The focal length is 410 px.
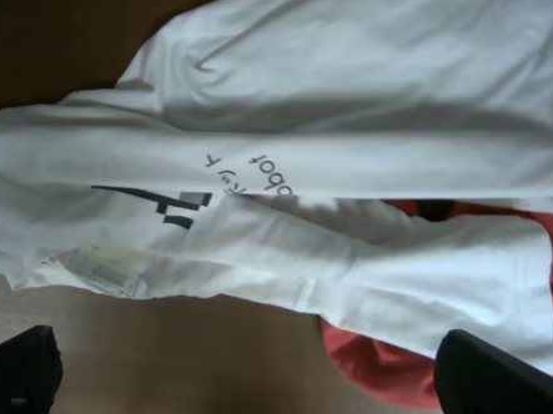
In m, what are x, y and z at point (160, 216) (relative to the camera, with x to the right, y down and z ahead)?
(-0.099, 0.008, 0.337)

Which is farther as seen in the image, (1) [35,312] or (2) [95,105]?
(1) [35,312]

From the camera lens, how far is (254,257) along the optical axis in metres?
0.34

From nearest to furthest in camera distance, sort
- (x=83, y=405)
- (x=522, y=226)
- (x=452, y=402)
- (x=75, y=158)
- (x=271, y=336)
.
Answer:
(x=452, y=402)
(x=522, y=226)
(x=75, y=158)
(x=271, y=336)
(x=83, y=405)

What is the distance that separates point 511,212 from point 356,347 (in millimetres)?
164

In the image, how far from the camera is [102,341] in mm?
391

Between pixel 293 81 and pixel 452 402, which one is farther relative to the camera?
pixel 293 81

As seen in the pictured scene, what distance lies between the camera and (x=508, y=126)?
30.9 centimetres

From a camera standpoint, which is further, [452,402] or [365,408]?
[365,408]

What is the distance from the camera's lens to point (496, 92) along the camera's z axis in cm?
30.4

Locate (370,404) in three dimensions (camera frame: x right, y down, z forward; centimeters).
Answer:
(8.3, 17.7, 37.1)

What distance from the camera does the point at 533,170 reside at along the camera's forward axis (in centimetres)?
30.0

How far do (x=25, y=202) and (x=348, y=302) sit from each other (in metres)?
0.29

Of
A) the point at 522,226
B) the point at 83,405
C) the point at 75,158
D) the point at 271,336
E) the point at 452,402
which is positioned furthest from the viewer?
the point at 83,405

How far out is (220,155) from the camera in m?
0.31

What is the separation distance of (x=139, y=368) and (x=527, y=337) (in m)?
0.34

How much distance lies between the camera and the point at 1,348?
0.245 ft

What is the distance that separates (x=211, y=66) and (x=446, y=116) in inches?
7.32

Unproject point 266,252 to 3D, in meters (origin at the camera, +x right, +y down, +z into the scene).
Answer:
(-0.009, 0.037, 0.334)

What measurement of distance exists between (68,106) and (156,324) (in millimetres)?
216

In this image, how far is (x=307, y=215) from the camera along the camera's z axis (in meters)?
0.34

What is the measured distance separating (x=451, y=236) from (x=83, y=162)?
299 millimetres

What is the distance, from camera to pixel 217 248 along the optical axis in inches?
13.37
